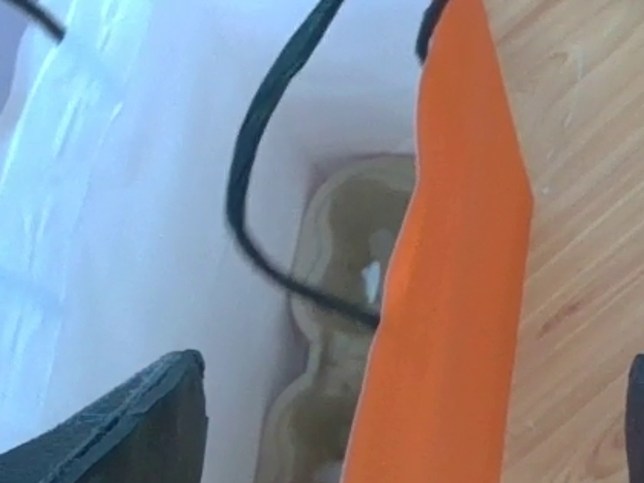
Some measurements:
Behind point (210, 200), at a greater camera distance, sits point (402, 121), by 3.7 inches.
The pulp cup carrier at (335, 368) sits 20.3 inches from the camera.
The actual distance between point (146, 419) and the pulp cup carrier at (335, 368) is close to 15.8 inches.
Point (494, 325) lies at roughly 17.1 inches from the camera.
